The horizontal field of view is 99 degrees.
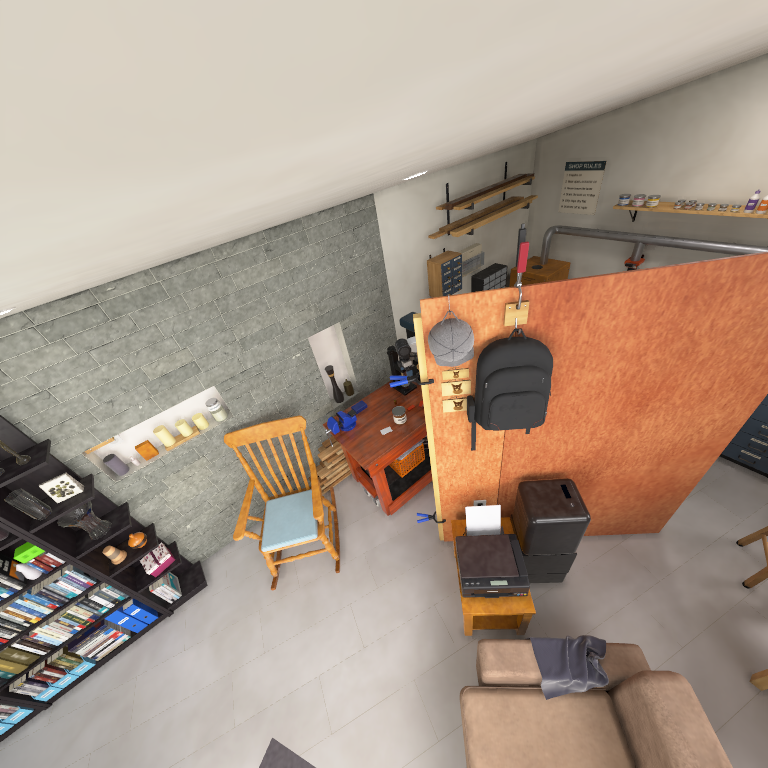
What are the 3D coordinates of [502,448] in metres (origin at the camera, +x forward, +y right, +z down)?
(1.892, 0.685, 0.373)

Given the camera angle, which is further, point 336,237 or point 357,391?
point 357,391

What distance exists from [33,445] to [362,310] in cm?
220.6

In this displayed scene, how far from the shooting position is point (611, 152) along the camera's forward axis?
2.82m

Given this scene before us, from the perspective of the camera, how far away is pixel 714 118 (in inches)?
90.34

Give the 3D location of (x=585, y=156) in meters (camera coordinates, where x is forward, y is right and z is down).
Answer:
(2.977, 1.834, -2.071)

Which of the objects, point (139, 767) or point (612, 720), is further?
point (139, 767)

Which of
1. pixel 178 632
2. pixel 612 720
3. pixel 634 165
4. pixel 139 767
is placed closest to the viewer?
pixel 612 720

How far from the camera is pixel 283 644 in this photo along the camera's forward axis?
7.593 ft

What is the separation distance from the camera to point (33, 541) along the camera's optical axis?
1.76 meters

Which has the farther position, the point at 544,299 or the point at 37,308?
the point at 37,308

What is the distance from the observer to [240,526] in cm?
229.5

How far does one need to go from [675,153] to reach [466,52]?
3.58 meters

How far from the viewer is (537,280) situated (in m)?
3.43

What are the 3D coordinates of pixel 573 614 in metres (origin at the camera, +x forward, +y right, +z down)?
(2.178, 1.262, 1.535)

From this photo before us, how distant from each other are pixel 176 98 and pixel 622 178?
12.661 ft

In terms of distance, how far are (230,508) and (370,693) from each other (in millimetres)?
1685

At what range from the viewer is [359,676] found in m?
2.12

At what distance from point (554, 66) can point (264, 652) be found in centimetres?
312.0

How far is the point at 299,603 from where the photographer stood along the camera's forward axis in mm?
2498

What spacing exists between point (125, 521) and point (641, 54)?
2888 mm

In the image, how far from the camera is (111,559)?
2158 millimetres

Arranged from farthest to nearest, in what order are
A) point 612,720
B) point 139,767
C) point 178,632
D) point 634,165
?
point 634,165
point 178,632
point 139,767
point 612,720
